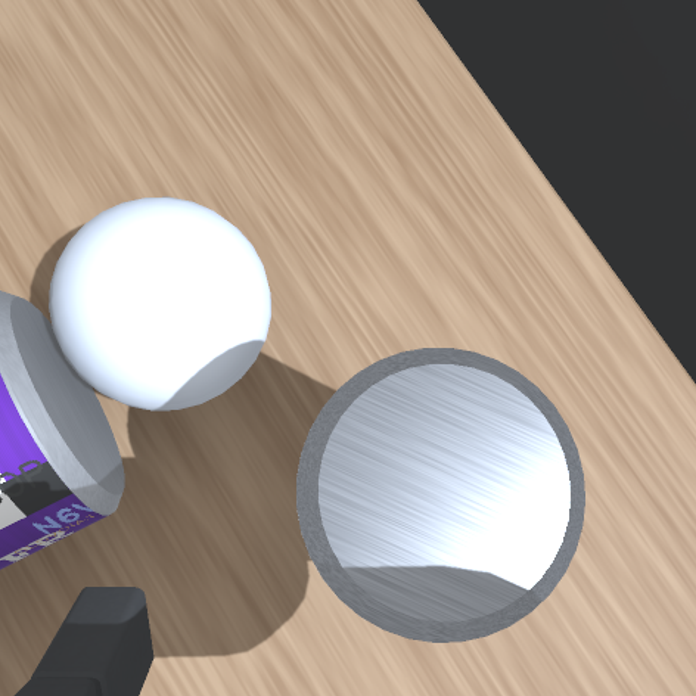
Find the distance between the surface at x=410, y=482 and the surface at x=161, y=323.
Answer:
4.1 inches
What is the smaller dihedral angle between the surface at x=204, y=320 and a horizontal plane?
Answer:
37°
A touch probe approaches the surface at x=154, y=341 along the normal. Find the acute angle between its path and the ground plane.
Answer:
53°
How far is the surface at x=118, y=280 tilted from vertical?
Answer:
81°
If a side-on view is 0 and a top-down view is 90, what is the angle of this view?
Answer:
77°
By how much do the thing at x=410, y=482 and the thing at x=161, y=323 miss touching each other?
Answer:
1.4 inches
